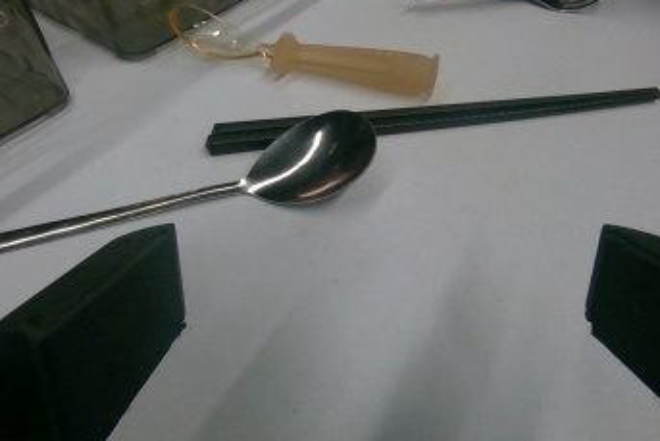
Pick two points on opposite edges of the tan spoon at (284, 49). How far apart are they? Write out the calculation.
Actual size ≈ 12.9 cm
Opposite edges: (171, 26), (433, 81)
Size in the image = √((433 − 171)² + (81 − 26)²) = 268 px
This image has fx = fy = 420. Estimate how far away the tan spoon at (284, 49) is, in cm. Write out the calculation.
Distance = focal length × actual size ÷ size in the image = 420 × 12.9 ÷ 268 = 20.2 cm
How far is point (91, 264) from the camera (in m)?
0.07
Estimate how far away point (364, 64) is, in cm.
19.8
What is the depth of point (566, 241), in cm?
16.4
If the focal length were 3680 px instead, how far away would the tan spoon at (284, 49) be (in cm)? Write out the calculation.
Distance = focal length × actual size ÷ size in the image = 3680 × 12.9 ÷ 268 = 177.1 cm
